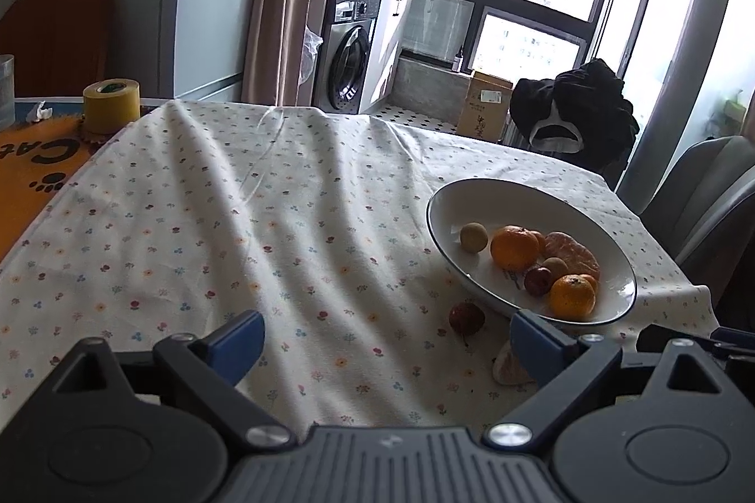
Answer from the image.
To switch this shot from landscape to portrait, suppose you rotate it a quarter turn to the left, counterclockwise. Would the small dark red fruit at (x=466, y=318) then sit above or below the yellow tape roll at (x=114, y=100)? Format: JSON Answer: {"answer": "above"}
Suppose a depth-based mist overlay is applied to the picture. Which of the yellow tape roll at (x=114, y=100) or the small dark red fruit at (x=466, y=318) would be hidden more by the mist? Format: JSON Answer: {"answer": "the yellow tape roll"}
In a coordinate system for this image where y increases upward, would the small dark red fruit at (x=466, y=318) get a higher y value than the yellow tape roll at (x=114, y=100)? Format: JSON Answer: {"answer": "no"}
If the yellow tape roll at (x=114, y=100) and the small dark red fruit at (x=466, y=318) swapped places, would the yellow tape roll at (x=114, y=100) end up farther from the camera than it is now? Format: JSON Answer: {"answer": "no"}
To push the yellow tape roll at (x=114, y=100) toward the yellow-green fruit at (x=472, y=235), which side of the yellow tape roll at (x=114, y=100) does my hand go on, left or right, from the camera's view? Format: JSON Answer: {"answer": "left"}
With y pointing up, when moving the mouse from the yellow-green fruit at (x=472, y=235) to the small dark red fruit at (x=466, y=318), is the vertical offset positive or negative? Format: JSON Answer: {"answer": "negative"}
